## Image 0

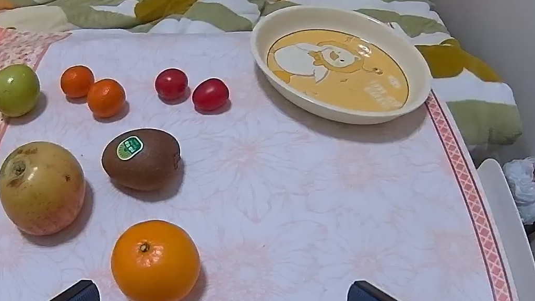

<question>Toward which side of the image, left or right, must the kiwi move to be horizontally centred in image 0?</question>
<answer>Right</answer>
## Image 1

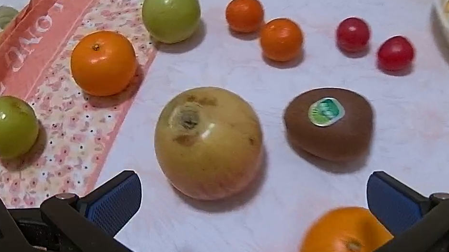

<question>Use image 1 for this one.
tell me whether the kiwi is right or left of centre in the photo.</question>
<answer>Right</answer>
